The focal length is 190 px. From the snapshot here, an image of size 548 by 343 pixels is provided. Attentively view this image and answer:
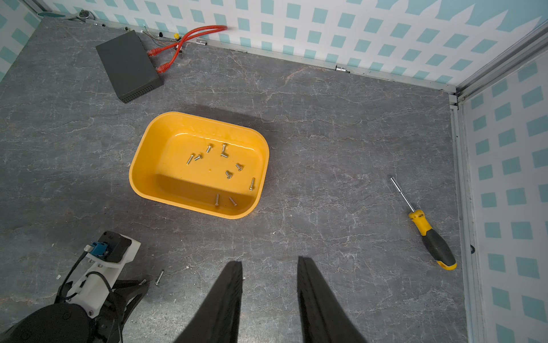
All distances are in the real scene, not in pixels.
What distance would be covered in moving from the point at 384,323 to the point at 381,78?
1.728ft

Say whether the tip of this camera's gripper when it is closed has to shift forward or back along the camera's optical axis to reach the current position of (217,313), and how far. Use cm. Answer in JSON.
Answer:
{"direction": "back", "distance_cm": 3.2}

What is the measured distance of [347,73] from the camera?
501 millimetres

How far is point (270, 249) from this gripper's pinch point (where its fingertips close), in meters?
0.303

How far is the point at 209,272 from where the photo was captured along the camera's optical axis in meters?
0.367

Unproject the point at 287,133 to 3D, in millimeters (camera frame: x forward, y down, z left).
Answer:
(449, -71, -42)

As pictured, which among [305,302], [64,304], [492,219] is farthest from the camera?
[492,219]

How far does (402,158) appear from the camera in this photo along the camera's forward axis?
439mm

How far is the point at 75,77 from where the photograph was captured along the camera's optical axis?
476 mm

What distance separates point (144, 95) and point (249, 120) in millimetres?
264

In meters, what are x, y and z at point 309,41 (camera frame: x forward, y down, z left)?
(0.494, -0.300, -0.101)

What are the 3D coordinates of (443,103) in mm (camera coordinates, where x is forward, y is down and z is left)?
(483, -146, -437)

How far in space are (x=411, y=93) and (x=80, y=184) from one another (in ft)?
2.608

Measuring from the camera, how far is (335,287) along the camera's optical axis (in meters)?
0.365

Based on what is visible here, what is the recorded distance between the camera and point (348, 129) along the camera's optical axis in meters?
0.456

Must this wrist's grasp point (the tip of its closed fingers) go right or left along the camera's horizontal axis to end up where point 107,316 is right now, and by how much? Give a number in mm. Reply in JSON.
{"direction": "left", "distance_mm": 207}

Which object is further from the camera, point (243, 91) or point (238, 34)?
point (238, 34)

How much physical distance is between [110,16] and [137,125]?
0.346 m

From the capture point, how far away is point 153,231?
1.261ft

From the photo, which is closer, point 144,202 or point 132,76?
point 144,202

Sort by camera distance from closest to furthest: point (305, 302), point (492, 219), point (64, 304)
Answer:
point (305, 302)
point (64, 304)
point (492, 219)

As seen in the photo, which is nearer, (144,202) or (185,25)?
(144,202)

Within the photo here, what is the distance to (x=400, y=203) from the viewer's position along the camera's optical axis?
1.348 feet

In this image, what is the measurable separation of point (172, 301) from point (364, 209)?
40.9 centimetres

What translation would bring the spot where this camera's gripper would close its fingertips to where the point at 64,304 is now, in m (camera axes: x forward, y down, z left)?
(0.112, 0.089, 0.223)

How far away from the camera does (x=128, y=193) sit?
404 mm

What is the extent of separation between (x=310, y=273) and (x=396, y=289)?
15.86 inches
